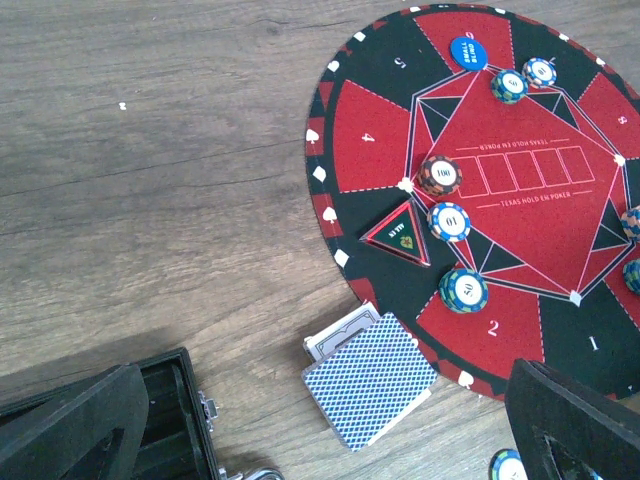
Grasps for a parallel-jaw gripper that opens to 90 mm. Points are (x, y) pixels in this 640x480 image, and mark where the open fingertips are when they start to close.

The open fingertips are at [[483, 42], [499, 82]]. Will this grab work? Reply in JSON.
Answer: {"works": false, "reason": "finger_hits_object"}

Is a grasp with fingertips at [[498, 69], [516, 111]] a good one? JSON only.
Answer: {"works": true}

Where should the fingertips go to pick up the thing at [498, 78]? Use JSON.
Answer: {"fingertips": [[487, 72], [525, 106]]}

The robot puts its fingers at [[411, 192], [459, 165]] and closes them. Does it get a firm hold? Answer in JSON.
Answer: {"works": true}

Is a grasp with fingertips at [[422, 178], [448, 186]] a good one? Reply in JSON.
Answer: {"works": false, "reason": "too_narrow"}

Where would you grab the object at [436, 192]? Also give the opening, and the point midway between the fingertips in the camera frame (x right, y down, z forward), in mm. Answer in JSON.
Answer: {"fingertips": [[414, 157], [458, 201]], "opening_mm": 63, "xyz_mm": [114, -65, 397]}

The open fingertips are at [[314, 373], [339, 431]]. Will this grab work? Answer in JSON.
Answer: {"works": false, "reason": "too_narrow"}

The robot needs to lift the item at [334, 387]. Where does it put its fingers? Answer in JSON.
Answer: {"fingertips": [[318, 345], [388, 437]]}

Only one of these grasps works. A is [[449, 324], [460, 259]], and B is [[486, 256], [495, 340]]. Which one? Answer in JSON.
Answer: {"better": "A", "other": "misses"}

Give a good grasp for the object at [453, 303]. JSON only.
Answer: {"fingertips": [[446, 261], [473, 324]]}

